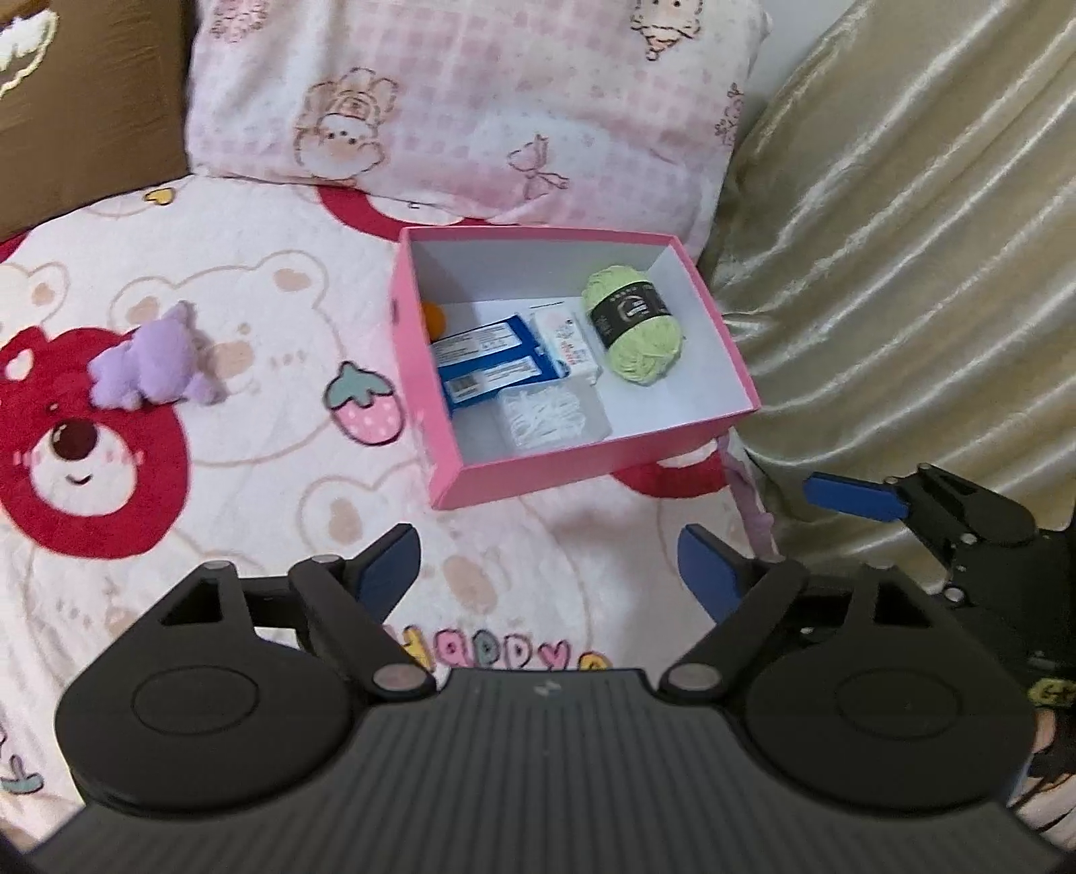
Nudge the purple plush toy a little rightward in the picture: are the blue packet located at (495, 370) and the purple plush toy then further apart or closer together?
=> closer together
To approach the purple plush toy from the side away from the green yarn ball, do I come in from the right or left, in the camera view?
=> left
